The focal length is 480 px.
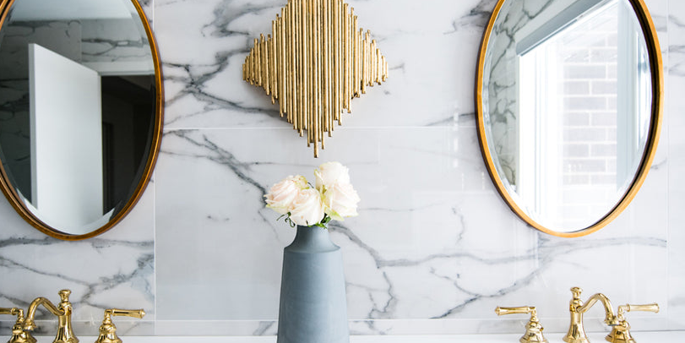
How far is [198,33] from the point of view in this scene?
3.69 ft

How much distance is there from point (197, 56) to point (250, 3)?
0.18 m

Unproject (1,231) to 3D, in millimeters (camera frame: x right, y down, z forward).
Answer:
(-835, 145, 1115)

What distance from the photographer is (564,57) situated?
116 cm

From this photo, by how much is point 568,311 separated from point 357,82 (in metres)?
0.75

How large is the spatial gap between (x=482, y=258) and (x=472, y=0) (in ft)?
2.04

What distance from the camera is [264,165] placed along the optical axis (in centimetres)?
114

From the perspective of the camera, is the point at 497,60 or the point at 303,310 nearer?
the point at 303,310

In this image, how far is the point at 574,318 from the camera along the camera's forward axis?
1123 mm

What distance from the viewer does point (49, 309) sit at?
1050 millimetres

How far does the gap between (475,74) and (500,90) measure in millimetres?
69

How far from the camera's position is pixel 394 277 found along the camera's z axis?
1.17m

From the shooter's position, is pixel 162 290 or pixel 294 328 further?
pixel 162 290

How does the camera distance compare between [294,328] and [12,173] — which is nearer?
[294,328]

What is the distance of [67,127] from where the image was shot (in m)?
1.10

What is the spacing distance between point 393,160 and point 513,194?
0.30m

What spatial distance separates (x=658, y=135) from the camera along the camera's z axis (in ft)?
3.89

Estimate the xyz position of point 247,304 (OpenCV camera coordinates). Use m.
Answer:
(-0.23, 0.32, 1.15)

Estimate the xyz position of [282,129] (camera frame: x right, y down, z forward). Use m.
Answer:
(-0.15, -0.10, 1.14)

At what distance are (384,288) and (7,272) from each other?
923 millimetres

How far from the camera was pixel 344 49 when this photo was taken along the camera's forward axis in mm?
1108
